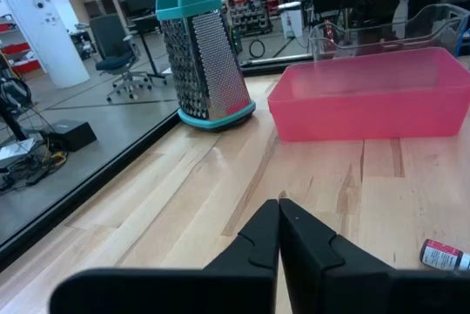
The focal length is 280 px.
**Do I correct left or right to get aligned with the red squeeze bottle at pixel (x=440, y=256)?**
Right.

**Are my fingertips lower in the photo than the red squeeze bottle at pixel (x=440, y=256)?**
No.

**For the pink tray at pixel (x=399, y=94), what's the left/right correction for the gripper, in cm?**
16.2 centimetres right.

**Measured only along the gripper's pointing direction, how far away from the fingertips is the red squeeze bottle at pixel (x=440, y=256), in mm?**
70 millimetres.

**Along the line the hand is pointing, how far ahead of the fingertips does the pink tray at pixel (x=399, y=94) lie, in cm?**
24.3 centimetres.

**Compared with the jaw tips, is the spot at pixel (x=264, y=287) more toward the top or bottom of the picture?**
Bottom.

